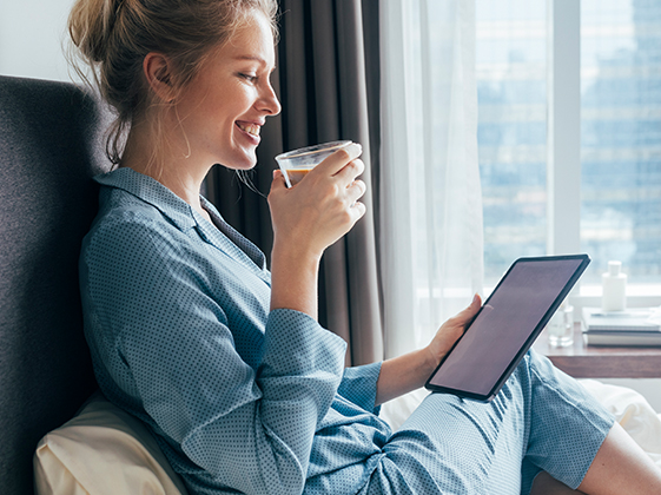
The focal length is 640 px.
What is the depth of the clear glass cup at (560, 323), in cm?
190.1
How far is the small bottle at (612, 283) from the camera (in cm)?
195.2
